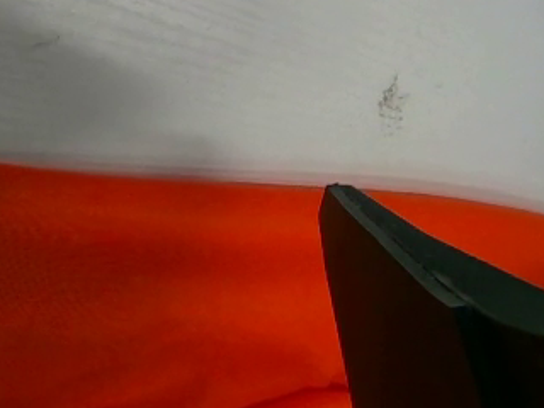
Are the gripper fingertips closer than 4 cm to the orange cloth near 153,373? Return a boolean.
false

